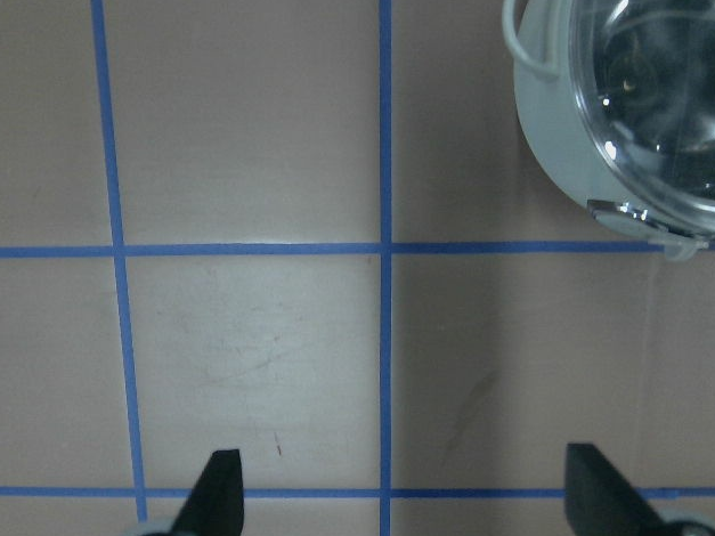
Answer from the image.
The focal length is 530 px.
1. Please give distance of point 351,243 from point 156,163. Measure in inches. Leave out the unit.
7.3
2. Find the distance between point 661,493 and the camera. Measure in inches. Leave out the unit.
20.0
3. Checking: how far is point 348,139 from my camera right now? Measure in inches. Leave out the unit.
17.9
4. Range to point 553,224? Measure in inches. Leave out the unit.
18.3
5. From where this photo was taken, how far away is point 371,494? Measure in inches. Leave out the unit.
20.3
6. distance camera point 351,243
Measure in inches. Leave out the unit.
18.6
